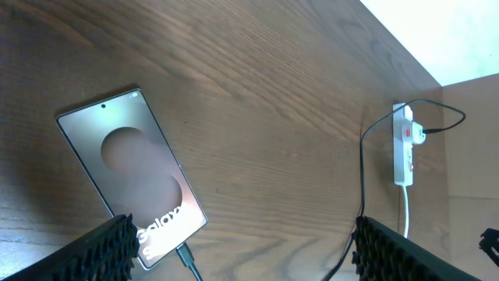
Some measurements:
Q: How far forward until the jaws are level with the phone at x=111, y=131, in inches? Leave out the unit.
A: 5.5
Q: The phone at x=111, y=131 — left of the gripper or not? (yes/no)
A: yes
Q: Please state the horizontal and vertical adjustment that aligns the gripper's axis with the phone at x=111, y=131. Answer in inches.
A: 5.0 to the left, then 0.9 down
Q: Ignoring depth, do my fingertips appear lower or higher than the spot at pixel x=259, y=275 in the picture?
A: higher
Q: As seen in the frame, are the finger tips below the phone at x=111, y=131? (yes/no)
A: yes
